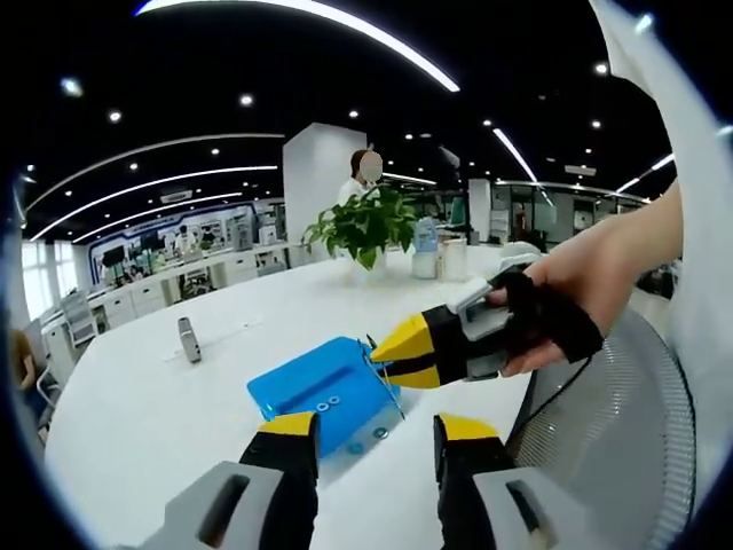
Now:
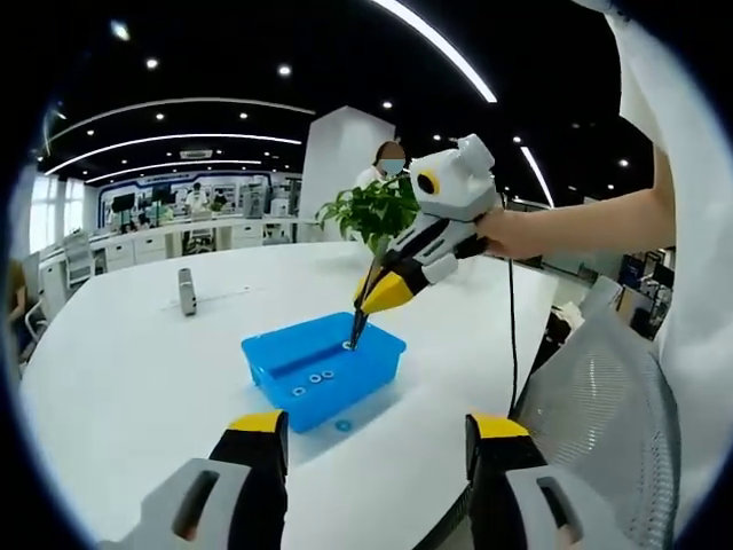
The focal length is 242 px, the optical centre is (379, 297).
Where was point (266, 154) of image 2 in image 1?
[244, 184]
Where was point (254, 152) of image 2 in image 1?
[233, 185]
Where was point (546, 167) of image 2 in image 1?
[521, 144]
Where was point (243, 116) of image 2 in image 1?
[215, 151]
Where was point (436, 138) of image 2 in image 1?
[409, 137]
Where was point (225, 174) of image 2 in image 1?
[208, 211]
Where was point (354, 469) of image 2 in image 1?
[371, 488]
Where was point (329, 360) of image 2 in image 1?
[334, 386]
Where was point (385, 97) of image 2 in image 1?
[350, 107]
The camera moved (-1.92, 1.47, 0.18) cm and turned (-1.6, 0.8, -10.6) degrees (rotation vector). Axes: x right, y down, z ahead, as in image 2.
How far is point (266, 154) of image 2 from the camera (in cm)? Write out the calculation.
In image 1: (244, 184)
Lens distortion: too large to triangulate
Depth by eye: about 415.9 cm
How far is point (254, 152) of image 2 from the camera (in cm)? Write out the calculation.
In image 1: (233, 185)
Lens distortion: too large to triangulate
Depth by eye: about 400.4 cm
